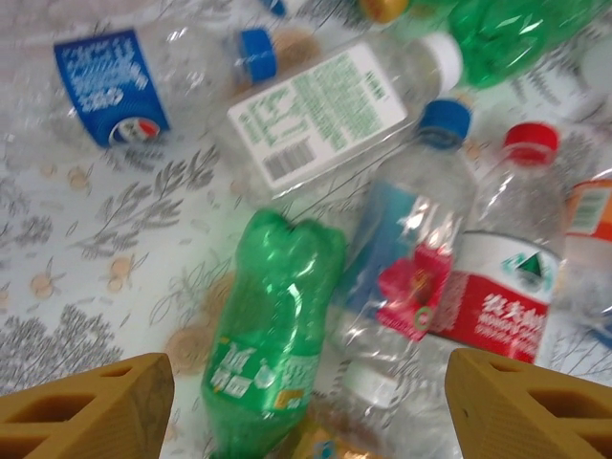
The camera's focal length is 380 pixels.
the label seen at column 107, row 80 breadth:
4.0 cm
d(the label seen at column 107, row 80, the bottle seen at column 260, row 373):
16.6 cm
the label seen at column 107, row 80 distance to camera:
18.8 cm
